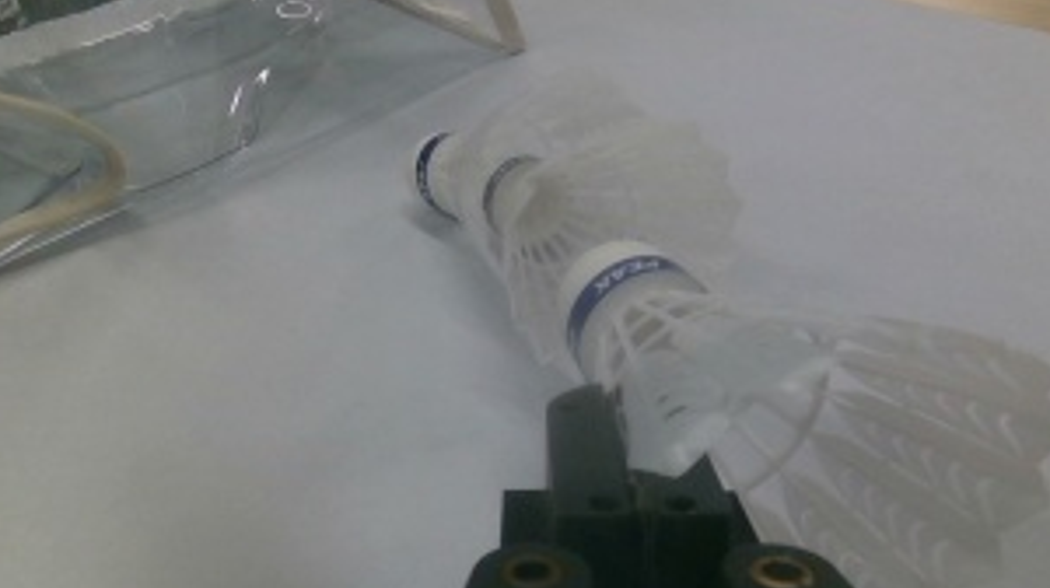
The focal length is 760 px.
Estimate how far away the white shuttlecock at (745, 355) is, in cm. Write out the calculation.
Actual size ≈ 9.4 cm
Edge pixels: (582, 255), (1014, 522)
Apparent size = √((1014 - 582)² + (522 - 255)²) = 508 px
Distance from the camera = focal length · actual size / apparent size = 760 · 9.4 / 508 = 14.1 cm
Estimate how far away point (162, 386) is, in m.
0.21
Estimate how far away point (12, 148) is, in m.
0.31
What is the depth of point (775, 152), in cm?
26.4
